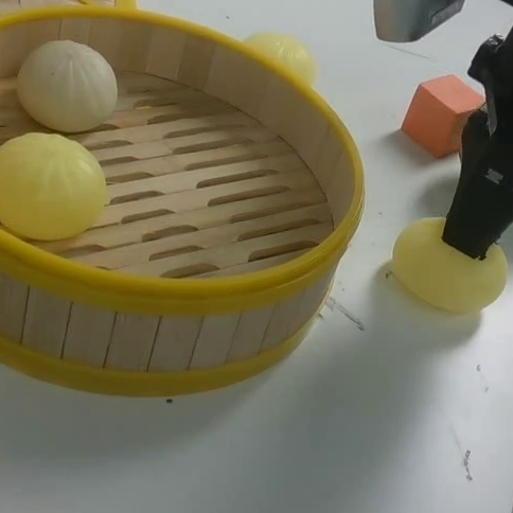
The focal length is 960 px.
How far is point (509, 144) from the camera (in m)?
0.427
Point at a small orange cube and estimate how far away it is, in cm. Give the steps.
Position in the image: (440, 116)
Endpoints: (422, 147), (458, 78)
Apparent span = sqrt((458 - 422)^2 + (147 - 78)^2) = 78 px
Physical span ≈ 5.2 cm
Distance from the camera = focal length * physical span / apparent span = 960 * 5.2 / 78 = 64.0 cm
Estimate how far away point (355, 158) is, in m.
0.484
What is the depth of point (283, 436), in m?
0.434
